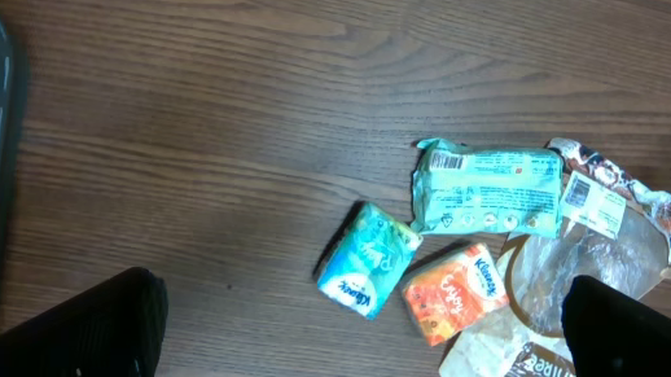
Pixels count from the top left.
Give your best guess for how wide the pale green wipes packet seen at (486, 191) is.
about 0.064m

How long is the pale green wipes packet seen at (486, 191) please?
about 0.115m

